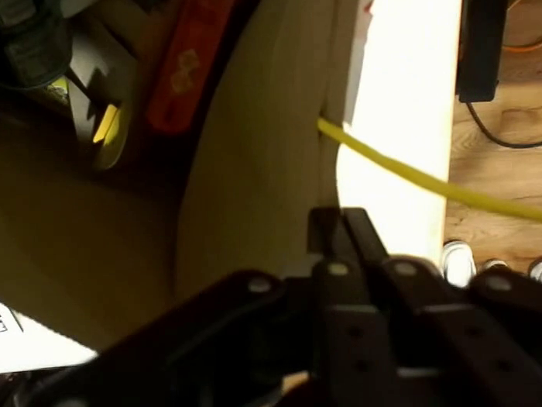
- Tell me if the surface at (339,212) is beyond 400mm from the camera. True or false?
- False.
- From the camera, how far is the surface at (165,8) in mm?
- 307mm.
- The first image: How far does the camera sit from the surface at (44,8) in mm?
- 286mm.
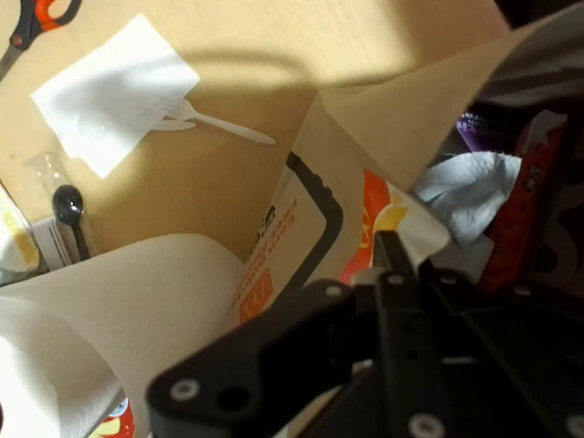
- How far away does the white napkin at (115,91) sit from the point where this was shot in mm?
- 532mm.
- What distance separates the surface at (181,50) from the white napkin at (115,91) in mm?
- 91mm.
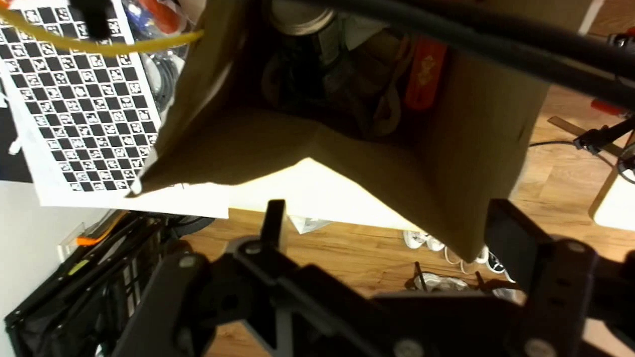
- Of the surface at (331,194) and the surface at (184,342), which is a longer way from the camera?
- The surface at (331,194).
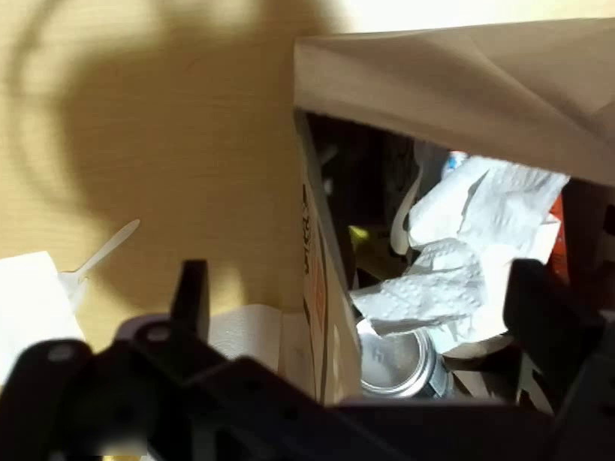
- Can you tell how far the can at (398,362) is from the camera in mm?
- 319mm.
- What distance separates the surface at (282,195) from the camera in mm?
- 556mm.
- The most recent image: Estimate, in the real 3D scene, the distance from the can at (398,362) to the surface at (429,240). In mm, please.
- 72mm.
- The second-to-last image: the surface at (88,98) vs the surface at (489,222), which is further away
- The surface at (88,98).
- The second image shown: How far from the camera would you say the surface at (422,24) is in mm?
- 471mm.
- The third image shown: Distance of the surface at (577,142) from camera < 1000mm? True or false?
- True.
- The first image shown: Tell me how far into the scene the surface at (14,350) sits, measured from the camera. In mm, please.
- 593mm.
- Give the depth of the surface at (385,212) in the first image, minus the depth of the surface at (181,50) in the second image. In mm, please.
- 86mm.
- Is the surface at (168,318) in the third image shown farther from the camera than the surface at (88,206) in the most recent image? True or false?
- False.
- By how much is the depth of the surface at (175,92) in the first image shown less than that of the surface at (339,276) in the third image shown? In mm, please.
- 1517mm.
